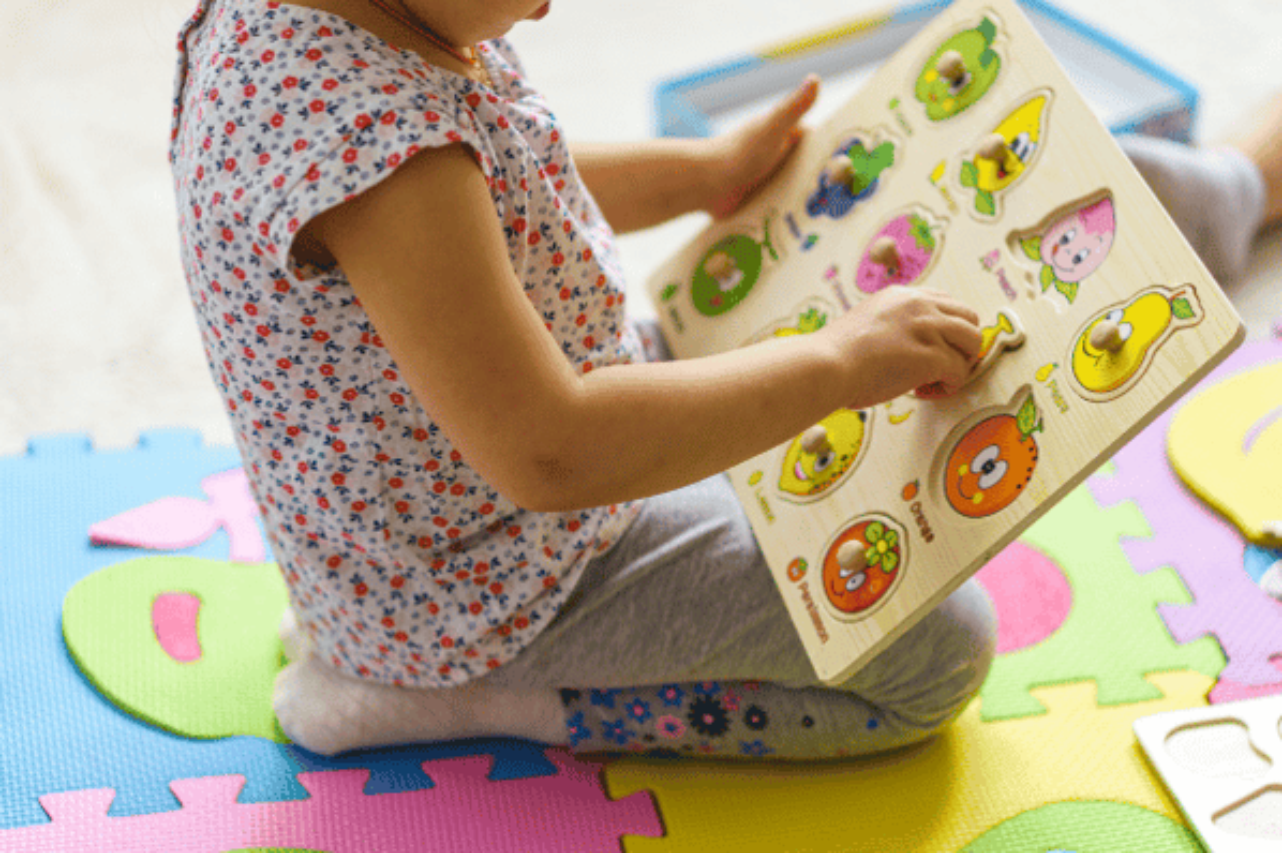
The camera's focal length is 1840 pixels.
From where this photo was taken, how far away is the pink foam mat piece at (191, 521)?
Its depth is about 93.1 cm.

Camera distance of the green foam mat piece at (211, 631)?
Estimated at 87.4 cm.

